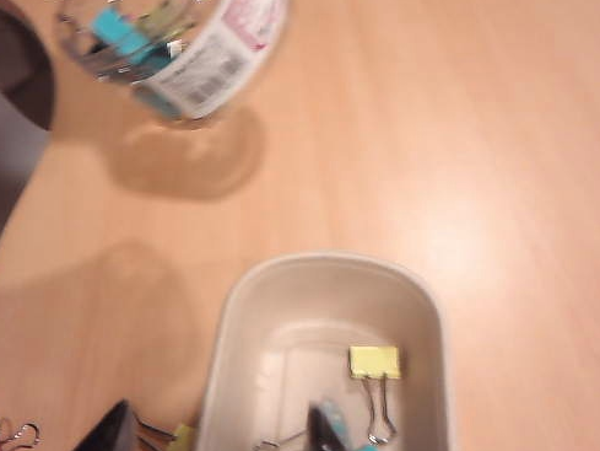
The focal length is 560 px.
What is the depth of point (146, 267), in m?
0.371
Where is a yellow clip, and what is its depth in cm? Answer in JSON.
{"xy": [371, 360], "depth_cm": 30.4}
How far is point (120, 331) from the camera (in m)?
0.342
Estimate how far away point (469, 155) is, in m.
0.423
